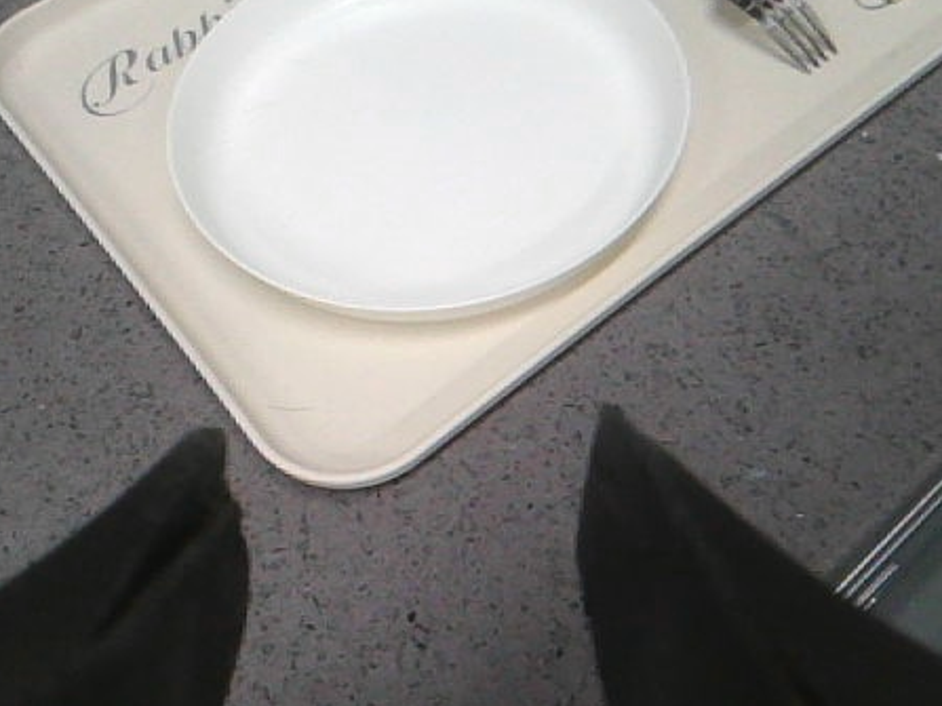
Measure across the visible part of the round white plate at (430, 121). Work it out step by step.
True span ≈ 18.0 cm
Opposite edges: (169, 124), (685, 124)
Span in pixels = 685 − 169 = 516 px
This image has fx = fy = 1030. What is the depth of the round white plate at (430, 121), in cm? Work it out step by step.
Depth = focal length × true span ÷ span in pixels = 1030 × 18.0 ÷ 516 = 35.9 cm
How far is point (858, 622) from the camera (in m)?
0.079
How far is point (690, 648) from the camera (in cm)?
8.9
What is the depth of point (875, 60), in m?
0.372
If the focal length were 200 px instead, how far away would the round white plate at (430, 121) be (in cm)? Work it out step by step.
Depth = focal length × true span ÷ span in pixels = 200 × 18.0 ÷ 516 = 7.0 cm
